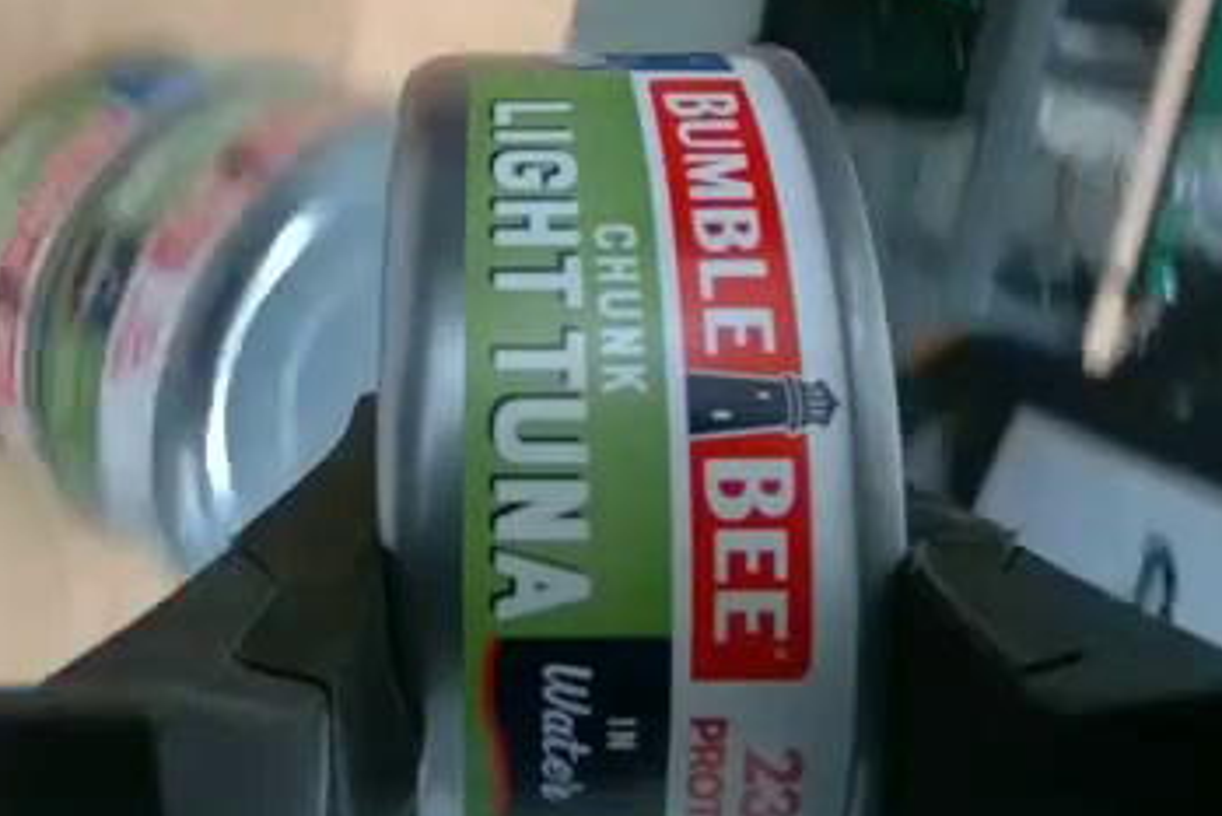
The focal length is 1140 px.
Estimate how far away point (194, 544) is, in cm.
15.8
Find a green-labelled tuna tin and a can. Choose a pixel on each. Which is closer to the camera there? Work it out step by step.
Green-labelled tuna tin: at (64, 145), depth: about 17.9 cm
Can: at (642, 425), depth: about 8.0 cm
Depths: 8.0 < 17.9
Answer: can
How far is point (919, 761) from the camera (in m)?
0.073
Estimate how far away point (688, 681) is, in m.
0.078
